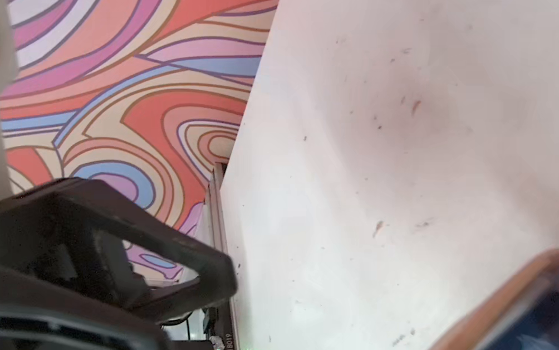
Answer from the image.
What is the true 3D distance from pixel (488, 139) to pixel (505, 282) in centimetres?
5.4 centimeters
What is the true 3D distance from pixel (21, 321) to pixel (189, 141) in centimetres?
50.5 centimeters
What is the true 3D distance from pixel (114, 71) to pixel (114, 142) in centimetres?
10.0 centimeters
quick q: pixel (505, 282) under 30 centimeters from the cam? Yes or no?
Yes
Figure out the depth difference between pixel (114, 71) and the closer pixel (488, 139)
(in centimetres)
39.0 centimeters
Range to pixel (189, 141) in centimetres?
60.0 centimeters
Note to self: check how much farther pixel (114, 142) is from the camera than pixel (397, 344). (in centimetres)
41.4 centimeters
